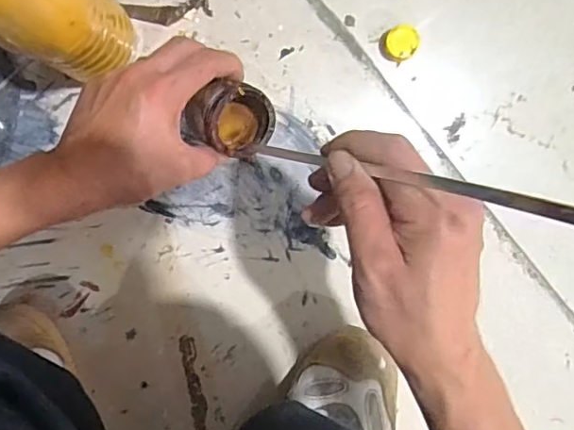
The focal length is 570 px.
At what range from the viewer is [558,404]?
0.56 m

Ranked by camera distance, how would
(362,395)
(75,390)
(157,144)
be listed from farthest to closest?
(362,395) → (75,390) → (157,144)

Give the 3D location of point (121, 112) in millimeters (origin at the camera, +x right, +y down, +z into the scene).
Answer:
(-110, -68, 371)

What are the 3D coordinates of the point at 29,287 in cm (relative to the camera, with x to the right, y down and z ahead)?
(-24.9, 7.0, 53.4)

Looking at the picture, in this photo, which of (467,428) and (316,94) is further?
(316,94)

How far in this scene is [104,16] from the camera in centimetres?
40.5

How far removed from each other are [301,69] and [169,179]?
20.1cm

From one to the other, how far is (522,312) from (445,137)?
0.585 ft

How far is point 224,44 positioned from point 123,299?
260 millimetres

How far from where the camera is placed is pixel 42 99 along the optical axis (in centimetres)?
52.3

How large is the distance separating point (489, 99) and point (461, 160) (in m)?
0.06

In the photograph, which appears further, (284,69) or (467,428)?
(284,69)

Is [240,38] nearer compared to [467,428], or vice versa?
[467,428]

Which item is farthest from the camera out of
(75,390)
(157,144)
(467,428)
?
(75,390)

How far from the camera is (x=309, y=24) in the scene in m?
0.52

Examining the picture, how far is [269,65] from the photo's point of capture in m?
0.53

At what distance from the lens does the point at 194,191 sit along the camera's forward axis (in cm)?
53.4

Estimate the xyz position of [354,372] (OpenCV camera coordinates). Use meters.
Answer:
(0.059, 0.138, 0.507)

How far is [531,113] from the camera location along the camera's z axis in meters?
0.53

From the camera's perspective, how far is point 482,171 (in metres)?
0.54

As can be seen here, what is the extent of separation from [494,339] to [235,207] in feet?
0.90

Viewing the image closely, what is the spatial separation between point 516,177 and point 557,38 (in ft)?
0.42

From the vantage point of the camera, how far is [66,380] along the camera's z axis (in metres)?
0.43
